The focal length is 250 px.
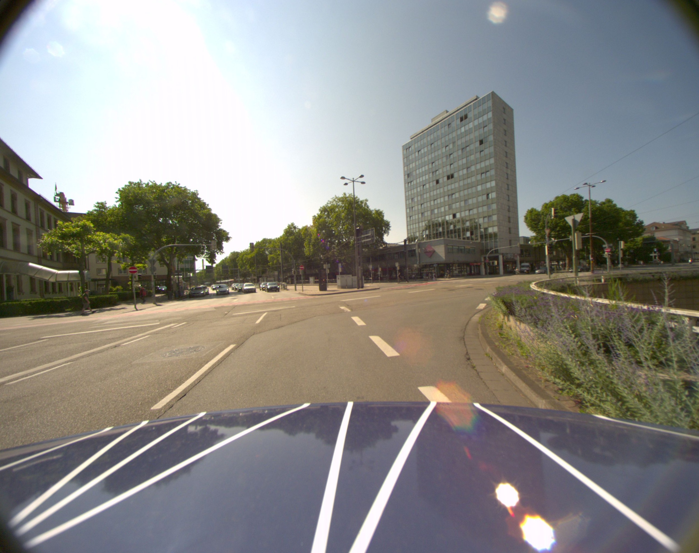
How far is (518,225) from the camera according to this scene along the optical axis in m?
64.9

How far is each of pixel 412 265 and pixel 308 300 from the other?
4482cm

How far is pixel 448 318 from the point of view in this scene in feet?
29.4

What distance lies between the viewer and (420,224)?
7708 centimetres

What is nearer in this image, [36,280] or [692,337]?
[692,337]

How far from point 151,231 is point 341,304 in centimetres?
4044

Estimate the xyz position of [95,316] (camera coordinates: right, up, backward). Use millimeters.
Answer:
(-18011, -2583, -17285)

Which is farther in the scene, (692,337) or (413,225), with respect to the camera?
(413,225)

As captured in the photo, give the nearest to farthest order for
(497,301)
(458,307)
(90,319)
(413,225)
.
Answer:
(497,301) < (458,307) < (90,319) < (413,225)

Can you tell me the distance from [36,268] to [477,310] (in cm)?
3746

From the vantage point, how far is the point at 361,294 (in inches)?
876

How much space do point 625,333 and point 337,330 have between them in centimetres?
626

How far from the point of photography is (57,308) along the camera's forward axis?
1938cm

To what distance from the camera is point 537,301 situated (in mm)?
5228

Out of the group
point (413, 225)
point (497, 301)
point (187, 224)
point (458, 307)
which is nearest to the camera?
point (497, 301)

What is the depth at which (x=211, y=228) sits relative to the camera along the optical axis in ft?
138

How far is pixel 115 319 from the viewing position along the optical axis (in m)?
14.3

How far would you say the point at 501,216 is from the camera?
58802 mm

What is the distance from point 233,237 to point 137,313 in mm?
35136

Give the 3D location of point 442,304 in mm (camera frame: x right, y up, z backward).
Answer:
(4656, -1269, -12472)

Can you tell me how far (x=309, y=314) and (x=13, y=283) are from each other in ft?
108

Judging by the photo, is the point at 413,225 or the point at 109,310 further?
the point at 413,225

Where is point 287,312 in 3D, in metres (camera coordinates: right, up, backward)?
(-3.19, -1.64, -12.32)
